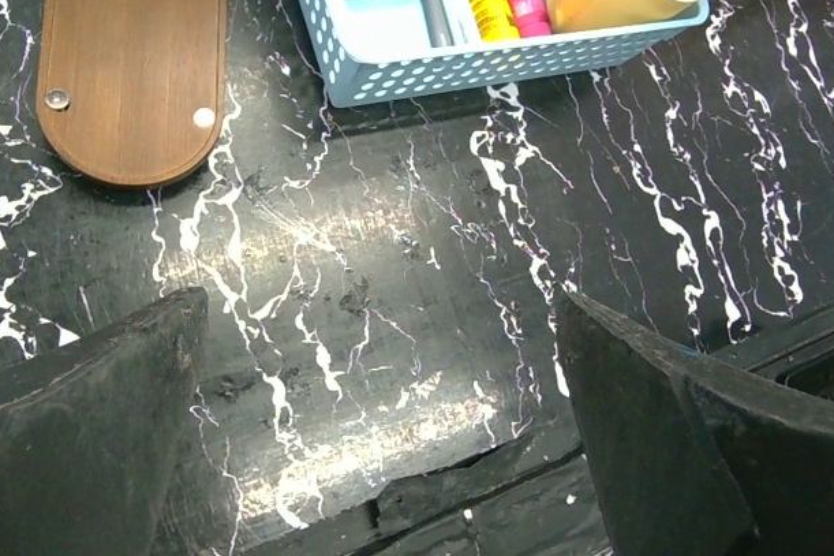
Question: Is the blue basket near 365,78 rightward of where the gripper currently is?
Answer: nope

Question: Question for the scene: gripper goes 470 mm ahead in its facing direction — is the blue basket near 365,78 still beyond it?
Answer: nope

